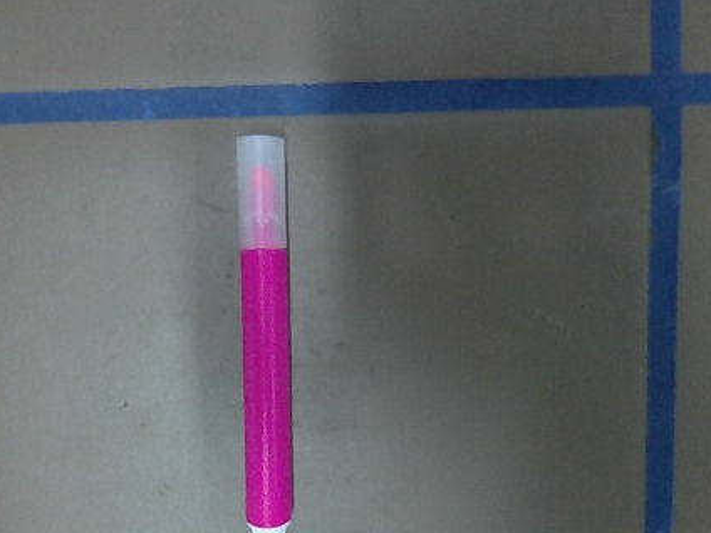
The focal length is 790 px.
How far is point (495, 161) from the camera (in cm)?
25.6
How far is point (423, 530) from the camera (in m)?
0.279
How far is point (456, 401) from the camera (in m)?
0.270
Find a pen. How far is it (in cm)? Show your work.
Location: (260, 153)
Edge pixels: (243, 338), (288, 337)
Span in pixels = sqrt((288 - 243)^2 + (338 - 337)^2) = 45 px
Physical span ≈ 1.5 cm
Depth = focal length * physical span / span in pixels = 790 * 1.5 / 45 = 26.3 cm
